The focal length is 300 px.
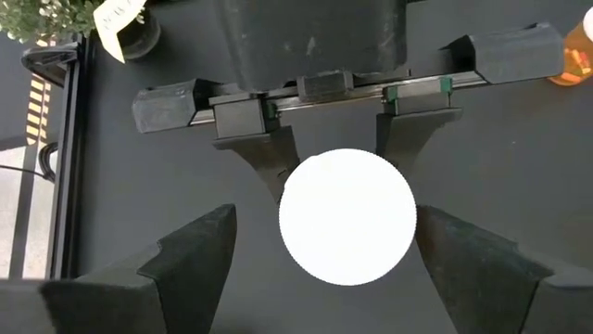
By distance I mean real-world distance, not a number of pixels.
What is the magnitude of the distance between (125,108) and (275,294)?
0.29m

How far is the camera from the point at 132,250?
325 mm

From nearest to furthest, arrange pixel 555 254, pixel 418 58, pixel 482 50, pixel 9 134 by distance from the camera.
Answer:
pixel 482 50 < pixel 418 58 < pixel 555 254 < pixel 9 134

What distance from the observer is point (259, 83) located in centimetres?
7.9

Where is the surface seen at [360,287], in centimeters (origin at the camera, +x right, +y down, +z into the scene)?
(5.7, 10.8, 27.5)

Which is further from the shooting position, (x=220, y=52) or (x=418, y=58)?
(x=220, y=52)

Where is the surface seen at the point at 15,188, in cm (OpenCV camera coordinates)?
(-136.9, 9.1, 143.2)

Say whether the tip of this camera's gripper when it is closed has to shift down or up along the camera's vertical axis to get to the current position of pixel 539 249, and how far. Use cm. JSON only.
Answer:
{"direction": "down", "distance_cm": 5.0}

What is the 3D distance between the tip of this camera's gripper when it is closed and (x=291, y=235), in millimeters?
16

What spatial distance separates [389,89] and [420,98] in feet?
0.04

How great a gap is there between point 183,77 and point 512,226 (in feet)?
1.26

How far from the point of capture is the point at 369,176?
0.10m

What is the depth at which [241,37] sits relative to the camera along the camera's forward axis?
0.07 meters

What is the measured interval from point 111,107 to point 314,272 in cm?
38.5

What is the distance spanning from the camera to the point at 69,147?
35.6 centimetres

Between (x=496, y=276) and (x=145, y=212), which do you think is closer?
(x=496, y=276)

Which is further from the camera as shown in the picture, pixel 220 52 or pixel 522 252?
pixel 220 52

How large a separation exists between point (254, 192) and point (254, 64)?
248mm

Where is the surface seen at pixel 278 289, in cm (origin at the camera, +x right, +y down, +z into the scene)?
(-2.0, 11.4, 28.8)

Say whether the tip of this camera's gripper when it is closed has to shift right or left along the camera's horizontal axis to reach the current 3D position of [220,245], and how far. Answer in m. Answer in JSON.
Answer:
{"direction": "left", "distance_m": 0.034}

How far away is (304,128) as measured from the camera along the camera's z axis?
0.32 metres

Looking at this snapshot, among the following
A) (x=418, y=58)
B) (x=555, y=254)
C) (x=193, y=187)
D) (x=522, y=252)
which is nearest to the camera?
(x=522, y=252)

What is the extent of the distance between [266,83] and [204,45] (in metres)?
0.34

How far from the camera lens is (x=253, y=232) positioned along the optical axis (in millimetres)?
306

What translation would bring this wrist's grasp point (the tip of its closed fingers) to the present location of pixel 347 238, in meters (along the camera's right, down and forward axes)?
(0.006, 0.004, -0.011)

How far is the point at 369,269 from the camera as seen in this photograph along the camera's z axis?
0.10 metres

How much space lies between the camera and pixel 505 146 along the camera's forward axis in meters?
0.28
